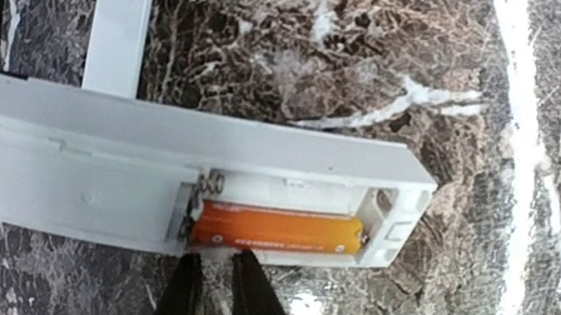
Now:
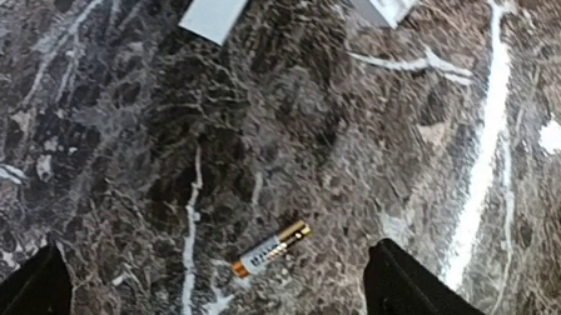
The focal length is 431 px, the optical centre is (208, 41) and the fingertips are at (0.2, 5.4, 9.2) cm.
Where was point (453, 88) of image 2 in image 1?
[457, 125]
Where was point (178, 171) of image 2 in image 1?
[136, 311]
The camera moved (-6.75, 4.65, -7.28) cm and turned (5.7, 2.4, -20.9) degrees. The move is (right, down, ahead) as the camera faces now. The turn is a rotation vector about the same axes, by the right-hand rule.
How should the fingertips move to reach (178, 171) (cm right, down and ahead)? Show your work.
In image 1: (136, 311)
Lens distortion: too large to triangulate
Depth by eye ~ 22.5 cm
Right of the camera ~ -1.6 cm
Down from the camera ~ 7.0 cm
From the fingertips = (right, down, depth) - fingertips = (-1.6, 7.0, 22.5) - (0.2, 5.4, 9.2) = (-1.8, 1.6, 13.3) cm
Between the fingers? no
